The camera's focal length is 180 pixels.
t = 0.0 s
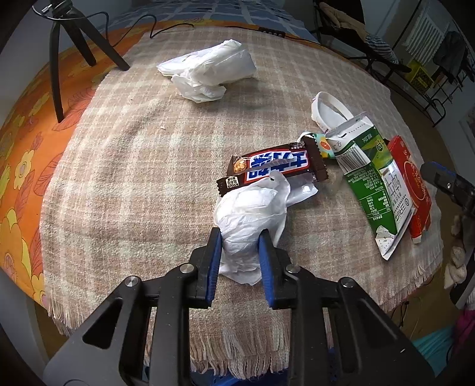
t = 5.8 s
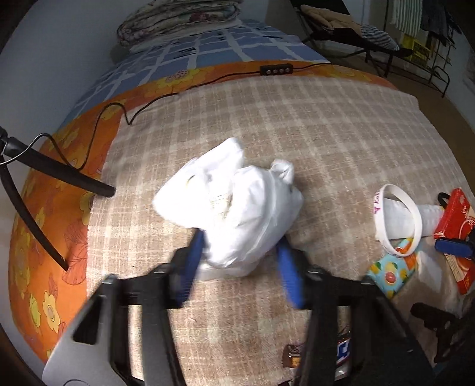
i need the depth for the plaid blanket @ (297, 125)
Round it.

20cm

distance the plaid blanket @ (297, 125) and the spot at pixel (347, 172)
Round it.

8cm

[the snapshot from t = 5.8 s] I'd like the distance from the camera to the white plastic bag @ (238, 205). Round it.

9cm

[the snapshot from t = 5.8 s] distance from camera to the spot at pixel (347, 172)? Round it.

16cm

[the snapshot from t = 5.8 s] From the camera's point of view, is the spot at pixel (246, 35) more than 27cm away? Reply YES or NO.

YES

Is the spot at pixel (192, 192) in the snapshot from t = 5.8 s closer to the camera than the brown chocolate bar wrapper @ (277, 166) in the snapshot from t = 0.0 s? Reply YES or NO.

YES

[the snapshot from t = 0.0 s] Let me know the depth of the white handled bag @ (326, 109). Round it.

19cm

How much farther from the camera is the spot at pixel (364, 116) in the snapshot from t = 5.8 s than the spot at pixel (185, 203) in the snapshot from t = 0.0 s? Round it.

8cm

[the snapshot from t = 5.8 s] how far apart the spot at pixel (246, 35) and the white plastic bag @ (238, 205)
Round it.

80cm

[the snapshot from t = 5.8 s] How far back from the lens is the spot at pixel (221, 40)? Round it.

56cm

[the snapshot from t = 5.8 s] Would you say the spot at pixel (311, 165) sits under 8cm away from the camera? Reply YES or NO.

NO

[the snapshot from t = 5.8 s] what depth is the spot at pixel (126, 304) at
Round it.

6cm

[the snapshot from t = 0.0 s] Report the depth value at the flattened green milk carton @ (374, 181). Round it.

14cm

